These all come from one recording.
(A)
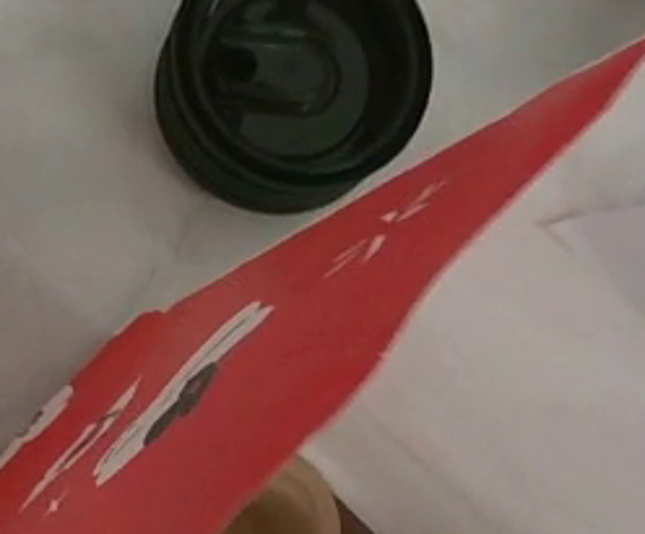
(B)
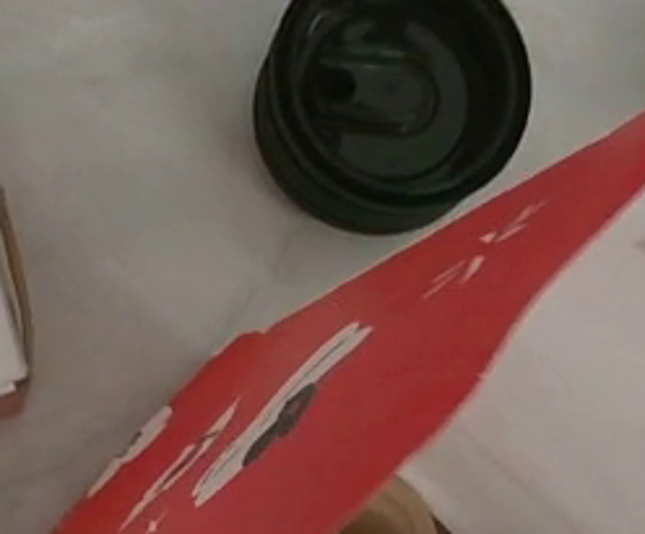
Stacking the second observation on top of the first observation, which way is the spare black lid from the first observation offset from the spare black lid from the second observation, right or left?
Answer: left
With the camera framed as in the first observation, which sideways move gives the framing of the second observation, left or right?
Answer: left
